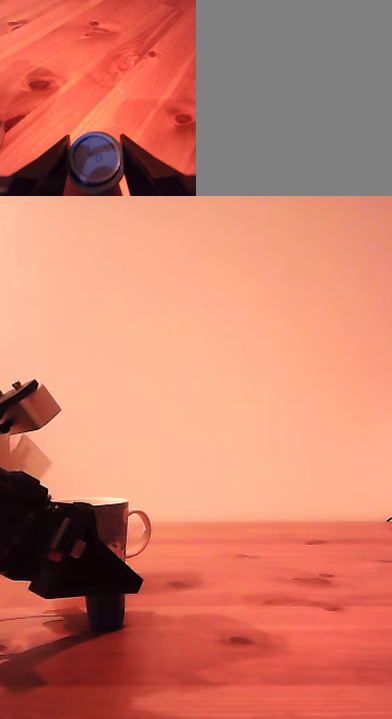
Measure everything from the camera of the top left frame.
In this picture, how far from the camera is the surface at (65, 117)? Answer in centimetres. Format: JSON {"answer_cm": 17.7}
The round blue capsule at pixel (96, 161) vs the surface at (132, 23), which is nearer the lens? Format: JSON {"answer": "round blue capsule at pixel (96, 161)"}
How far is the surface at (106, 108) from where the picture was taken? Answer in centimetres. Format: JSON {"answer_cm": 18.6}
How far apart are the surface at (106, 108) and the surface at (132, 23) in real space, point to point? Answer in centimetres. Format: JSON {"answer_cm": 17.7}
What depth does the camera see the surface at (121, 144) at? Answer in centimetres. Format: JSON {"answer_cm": 11.7}
